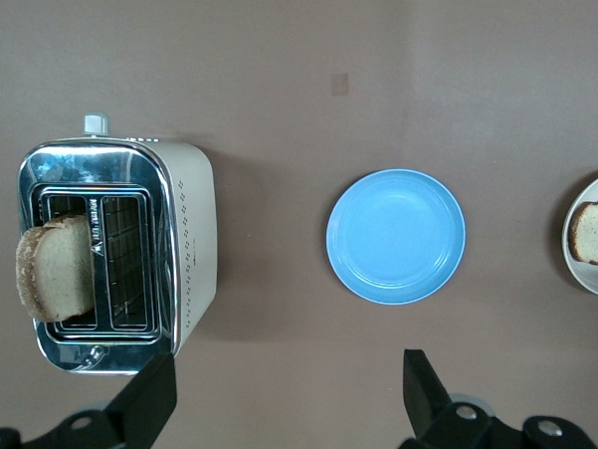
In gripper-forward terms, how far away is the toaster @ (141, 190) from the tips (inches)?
About 8.4 inches.

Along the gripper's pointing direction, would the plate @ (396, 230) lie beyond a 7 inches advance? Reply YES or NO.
YES.

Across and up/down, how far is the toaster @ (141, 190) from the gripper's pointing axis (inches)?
Left 6.3 inches, then up 2.6 inches.

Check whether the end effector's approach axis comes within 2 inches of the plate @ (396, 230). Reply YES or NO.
NO.

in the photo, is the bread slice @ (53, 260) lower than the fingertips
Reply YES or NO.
NO.

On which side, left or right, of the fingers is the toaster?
Left.

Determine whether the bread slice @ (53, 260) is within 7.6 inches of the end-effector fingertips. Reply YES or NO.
NO.

